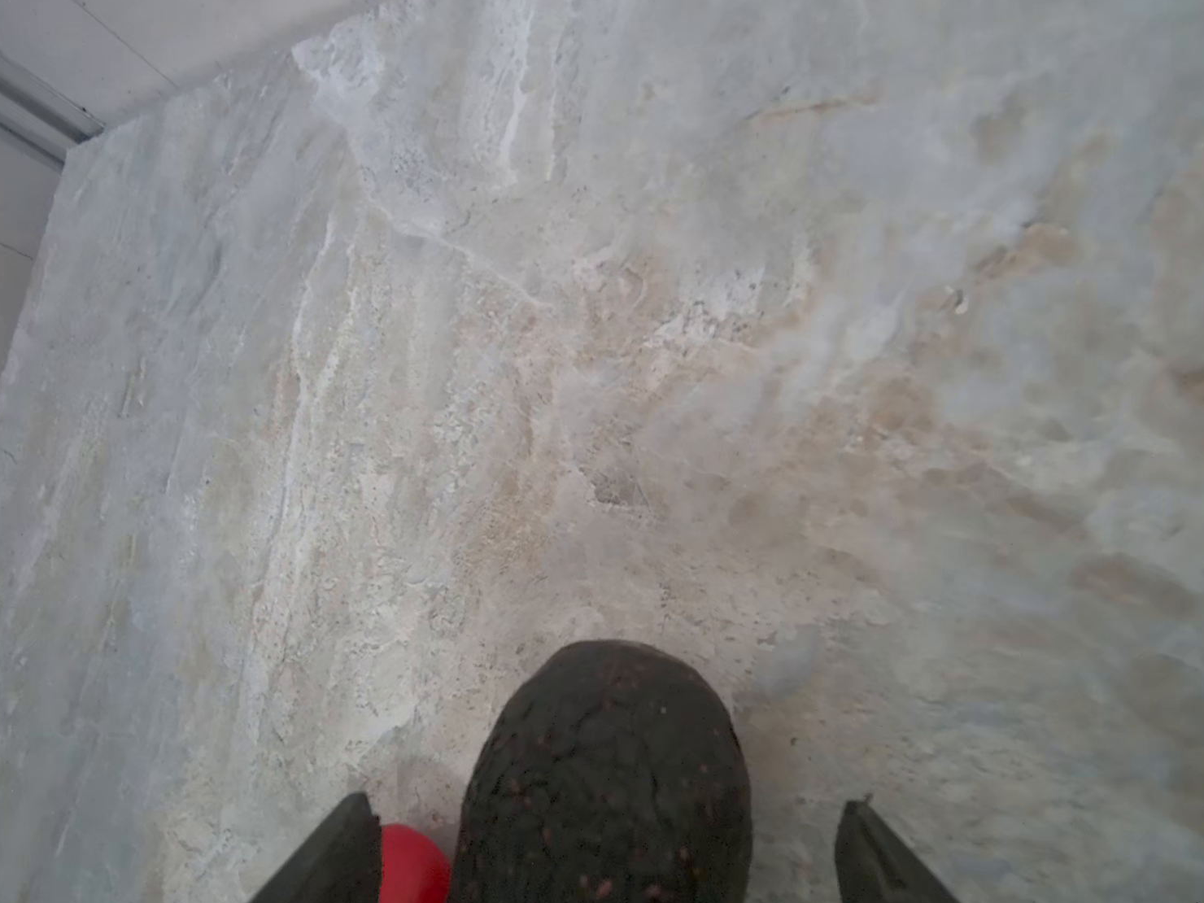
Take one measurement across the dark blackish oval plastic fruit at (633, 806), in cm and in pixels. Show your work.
Actual size ≈ 4.7 cm
Opposite edges: (463, 806), (749, 806)
Apparent size = 749 - 463 = 286 px
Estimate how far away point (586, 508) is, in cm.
14.2
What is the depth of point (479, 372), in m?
0.166
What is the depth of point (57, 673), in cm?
22.4
